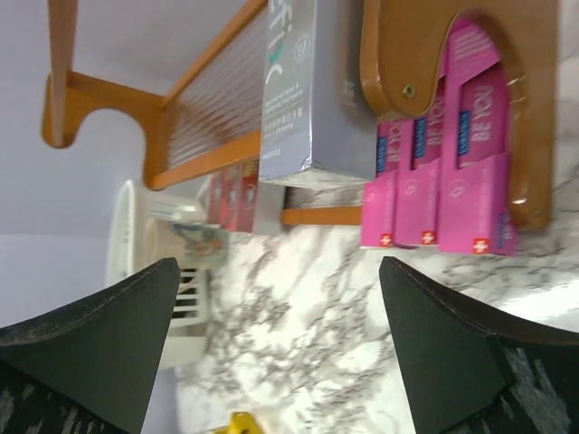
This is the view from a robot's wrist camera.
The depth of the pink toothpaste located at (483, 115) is 23.4 centimetres.
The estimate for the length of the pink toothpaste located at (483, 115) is 6.0 centimetres.
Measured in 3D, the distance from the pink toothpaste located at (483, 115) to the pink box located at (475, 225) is 7.5 centimetres.
